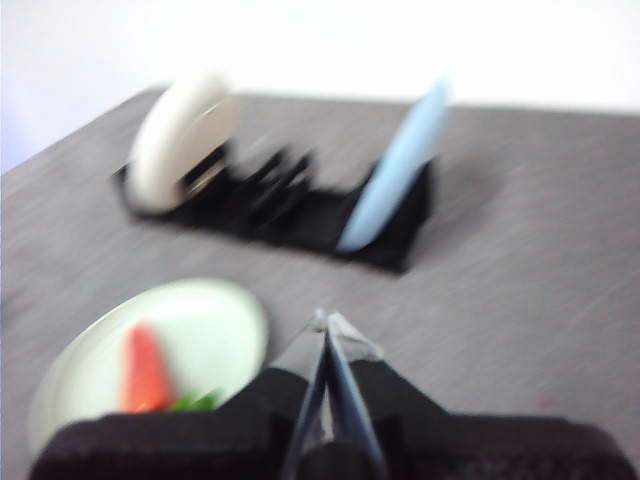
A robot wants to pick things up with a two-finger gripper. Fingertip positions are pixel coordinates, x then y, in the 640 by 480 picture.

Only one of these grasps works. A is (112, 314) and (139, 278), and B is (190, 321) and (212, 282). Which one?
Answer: B

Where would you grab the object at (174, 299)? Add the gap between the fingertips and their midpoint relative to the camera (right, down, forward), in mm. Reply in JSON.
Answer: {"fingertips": [[193, 322], [229, 284]], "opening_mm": 58, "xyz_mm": [-125, 70, 488]}

